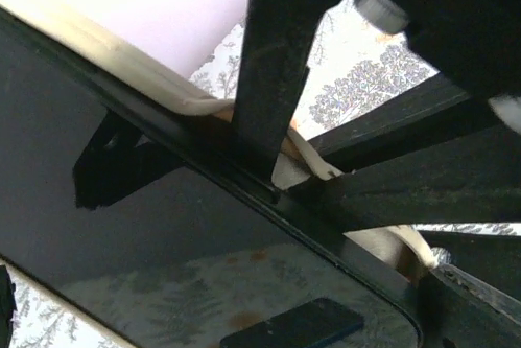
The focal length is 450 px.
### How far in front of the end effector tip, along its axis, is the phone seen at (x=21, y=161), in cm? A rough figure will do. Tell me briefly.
The approach depth from the fingertips to the phone seen at (x=21, y=161) is about 1 cm.

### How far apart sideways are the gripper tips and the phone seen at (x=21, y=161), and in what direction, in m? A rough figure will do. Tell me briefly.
Measured left/right from the fingertips, the phone seen at (x=21, y=161) sits 0.04 m to the left.

